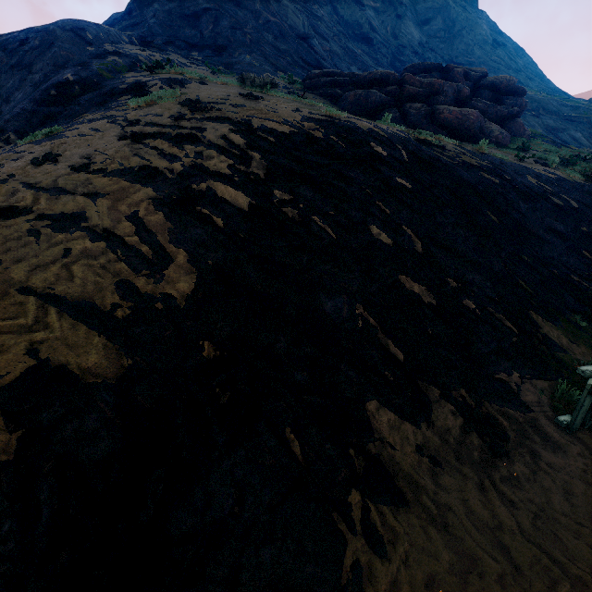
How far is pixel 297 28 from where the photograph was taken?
25312 millimetres

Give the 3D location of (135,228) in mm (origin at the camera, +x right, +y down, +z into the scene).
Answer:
(-1885, -788, 3477)

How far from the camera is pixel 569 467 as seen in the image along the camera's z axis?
3.12 m

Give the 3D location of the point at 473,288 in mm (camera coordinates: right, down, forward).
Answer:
(3125, -139, 5223)

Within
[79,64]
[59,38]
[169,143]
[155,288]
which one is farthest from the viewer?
[59,38]

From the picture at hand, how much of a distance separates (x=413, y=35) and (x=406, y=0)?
7.01m

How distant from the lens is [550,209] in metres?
9.16

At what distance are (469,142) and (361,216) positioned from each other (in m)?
13.5

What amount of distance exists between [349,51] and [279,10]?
25.5 ft

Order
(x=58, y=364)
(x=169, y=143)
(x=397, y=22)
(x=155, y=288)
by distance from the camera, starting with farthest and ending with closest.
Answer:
(x=397, y=22)
(x=169, y=143)
(x=155, y=288)
(x=58, y=364)

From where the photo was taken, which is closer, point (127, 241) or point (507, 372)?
point (127, 241)

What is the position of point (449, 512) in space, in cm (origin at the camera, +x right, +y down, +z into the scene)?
(134, 189, 258)

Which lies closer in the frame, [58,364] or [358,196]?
[58,364]

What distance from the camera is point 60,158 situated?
15.6ft

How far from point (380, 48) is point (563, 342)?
4229 centimetres

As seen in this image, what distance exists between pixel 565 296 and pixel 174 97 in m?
11.0

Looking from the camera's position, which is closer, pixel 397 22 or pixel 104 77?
pixel 104 77

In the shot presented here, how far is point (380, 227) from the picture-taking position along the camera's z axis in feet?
17.8

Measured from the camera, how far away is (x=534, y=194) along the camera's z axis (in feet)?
30.8

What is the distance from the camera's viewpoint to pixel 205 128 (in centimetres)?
620

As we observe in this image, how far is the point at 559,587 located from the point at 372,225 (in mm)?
4702

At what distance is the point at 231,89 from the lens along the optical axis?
1109cm

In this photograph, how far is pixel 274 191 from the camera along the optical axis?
16.7 feet
